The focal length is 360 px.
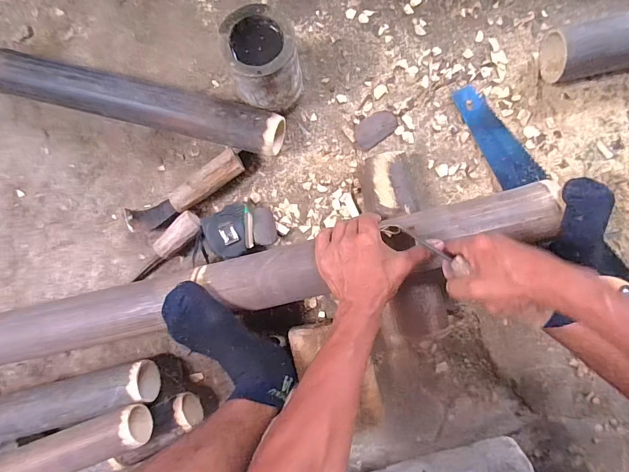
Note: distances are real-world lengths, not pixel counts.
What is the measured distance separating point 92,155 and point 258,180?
0.284 meters

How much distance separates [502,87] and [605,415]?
20.91 inches

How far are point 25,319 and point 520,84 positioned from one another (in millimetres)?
812

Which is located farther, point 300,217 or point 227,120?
point 300,217

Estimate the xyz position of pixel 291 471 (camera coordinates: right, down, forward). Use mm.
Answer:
(-19, 197, 304)

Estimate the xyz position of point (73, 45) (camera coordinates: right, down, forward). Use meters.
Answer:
(-0.407, -0.321, 0.618)

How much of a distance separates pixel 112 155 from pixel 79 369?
0.366 m

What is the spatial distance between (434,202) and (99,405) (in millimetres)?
601

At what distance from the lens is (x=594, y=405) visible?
0.552 m

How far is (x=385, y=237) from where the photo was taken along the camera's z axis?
19.68 inches

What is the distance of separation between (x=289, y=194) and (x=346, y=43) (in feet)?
0.855

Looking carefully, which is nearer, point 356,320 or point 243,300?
point 356,320

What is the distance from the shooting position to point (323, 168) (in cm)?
59.4

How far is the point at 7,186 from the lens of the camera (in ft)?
2.050

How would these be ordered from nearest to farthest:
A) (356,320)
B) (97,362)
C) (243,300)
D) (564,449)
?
(356,320) < (243,300) < (564,449) < (97,362)

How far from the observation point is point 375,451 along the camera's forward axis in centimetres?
57.9

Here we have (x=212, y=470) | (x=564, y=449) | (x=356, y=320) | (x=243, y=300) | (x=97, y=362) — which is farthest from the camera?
(x=97, y=362)

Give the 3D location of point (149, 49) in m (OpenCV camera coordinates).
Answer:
(-0.275, -0.310, 0.607)

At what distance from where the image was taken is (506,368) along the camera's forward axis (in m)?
0.567

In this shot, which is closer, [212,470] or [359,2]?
[212,470]

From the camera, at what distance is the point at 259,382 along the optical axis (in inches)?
19.22

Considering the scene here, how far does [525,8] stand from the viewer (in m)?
0.561

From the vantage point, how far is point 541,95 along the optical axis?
0.565 meters
